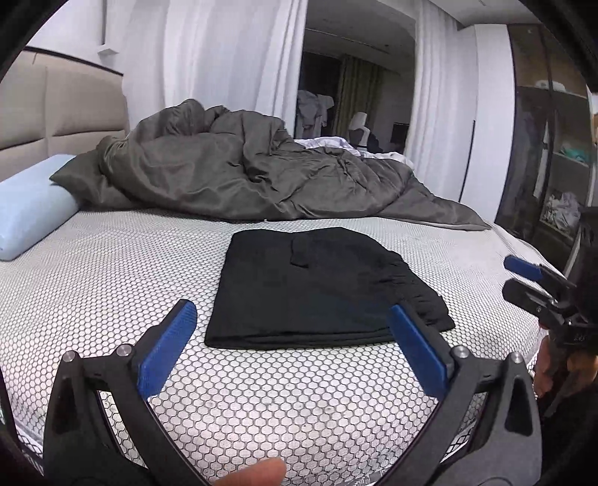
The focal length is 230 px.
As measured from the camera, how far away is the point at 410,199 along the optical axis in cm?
77.6

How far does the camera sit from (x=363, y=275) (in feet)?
1.282

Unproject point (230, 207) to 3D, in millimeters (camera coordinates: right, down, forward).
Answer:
(-165, -78, 580)

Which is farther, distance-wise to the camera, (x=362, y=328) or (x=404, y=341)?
(x=362, y=328)

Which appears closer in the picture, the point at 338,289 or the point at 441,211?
the point at 338,289

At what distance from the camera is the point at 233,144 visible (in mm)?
724

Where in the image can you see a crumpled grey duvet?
[243, 180]

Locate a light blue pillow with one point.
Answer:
(30, 209)

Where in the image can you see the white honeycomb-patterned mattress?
[112, 284]

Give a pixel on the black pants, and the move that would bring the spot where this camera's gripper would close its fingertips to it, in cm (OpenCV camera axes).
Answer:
(314, 288), offset (3.3, 4.5, 22.0)

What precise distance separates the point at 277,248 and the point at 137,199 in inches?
19.10

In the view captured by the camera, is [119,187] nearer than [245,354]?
No

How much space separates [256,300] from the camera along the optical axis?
1.030 feet

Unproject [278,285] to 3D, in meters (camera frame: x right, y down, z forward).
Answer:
(-0.024, 0.075, 0.349)

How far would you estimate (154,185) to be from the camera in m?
0.556

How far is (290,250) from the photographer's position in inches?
17.58

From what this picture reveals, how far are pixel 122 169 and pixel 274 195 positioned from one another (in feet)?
1.612

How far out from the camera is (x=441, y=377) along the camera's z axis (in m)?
0.052

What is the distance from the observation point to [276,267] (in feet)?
1.289

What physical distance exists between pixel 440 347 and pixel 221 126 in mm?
993

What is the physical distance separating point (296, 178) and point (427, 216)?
1.579 ft
